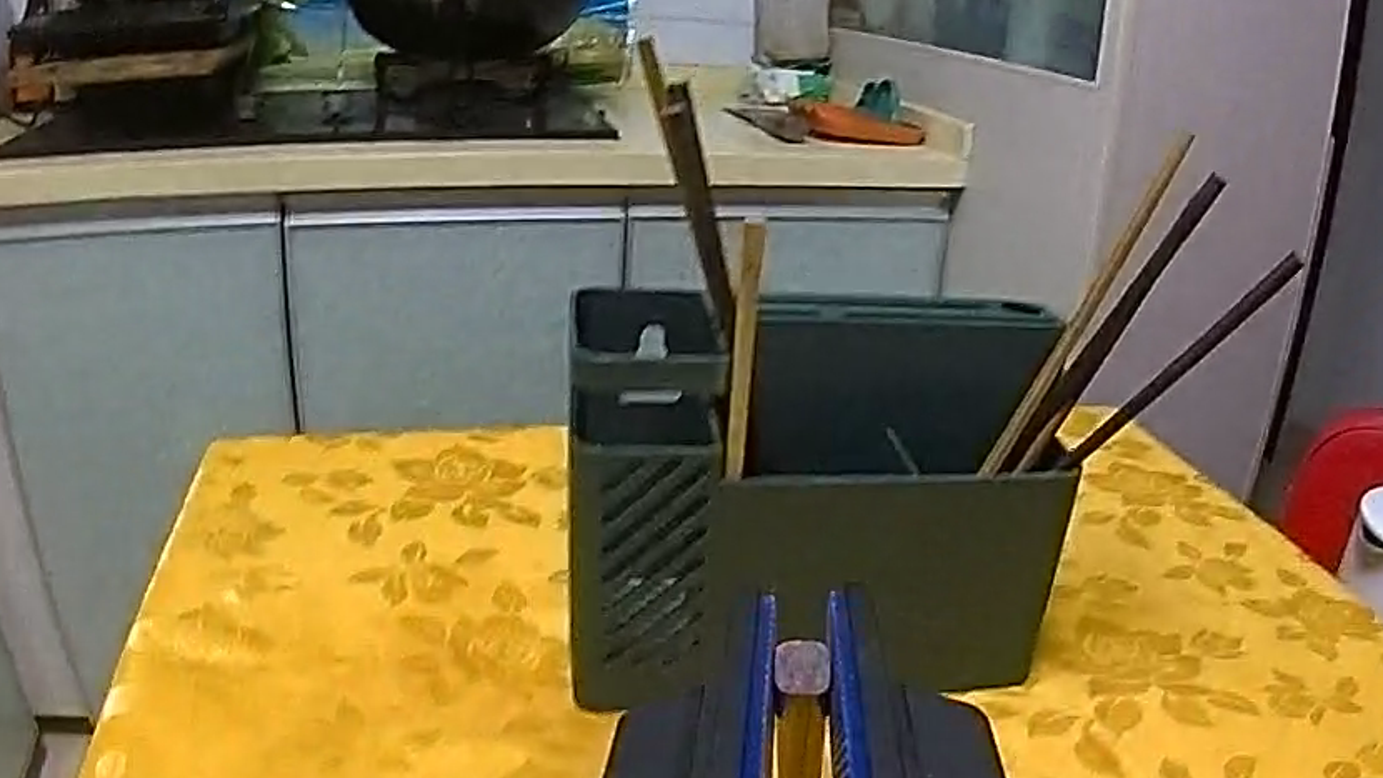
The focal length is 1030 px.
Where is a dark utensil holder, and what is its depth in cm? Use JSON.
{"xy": [875, 417], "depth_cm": 43.4}
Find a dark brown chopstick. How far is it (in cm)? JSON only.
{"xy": [1273, 282], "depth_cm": 37.1}
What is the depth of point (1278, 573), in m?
0.563
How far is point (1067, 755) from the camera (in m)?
0.411
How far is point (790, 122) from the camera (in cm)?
122.3
